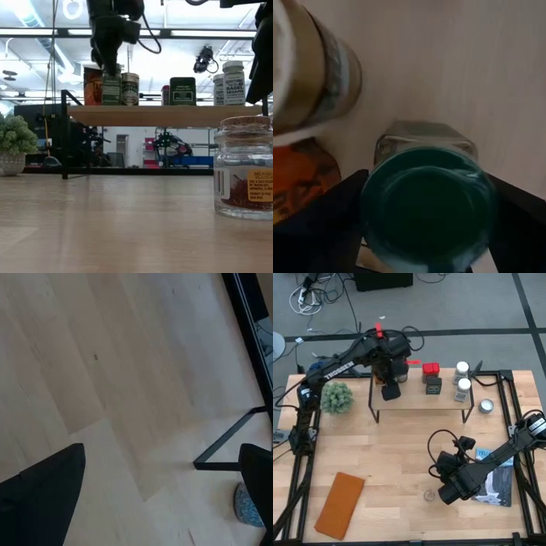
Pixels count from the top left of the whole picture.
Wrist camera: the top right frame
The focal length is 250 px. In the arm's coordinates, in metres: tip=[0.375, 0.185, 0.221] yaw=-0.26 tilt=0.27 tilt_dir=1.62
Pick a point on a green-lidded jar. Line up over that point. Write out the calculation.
Green-lidded jar: pixel (428, 205)
Going straight down, the gripper lands at: (422, 181)
Gap right in the image ≈ 0.002 m
Gap up in the image ≈ 0.001 m
Image right, in the arm's axes = (cos(yaw), sin(yaw)) = (cos(-0.26), sin(-0.26)) = (0.966, -0.257)
Image up, in the arm's axes = (-sin(yaw), cos(yaw)) = (0.257, 0.966)
Move = gap right × image right + gap up × image up = 0.002 × (0.966, -0.257) + 0.001 × (0.257, 0.966) = (0.002, 0.000) m
New position = tip + move = (0.375, 0.185) + (0.002, 0.000) = (0.377, 0.185) m
Length of the move = √(0.002² + 0.000²) = 0.002 m
Lined up before the move (within 0.02 m)? 0.002 < 0.02, so yes
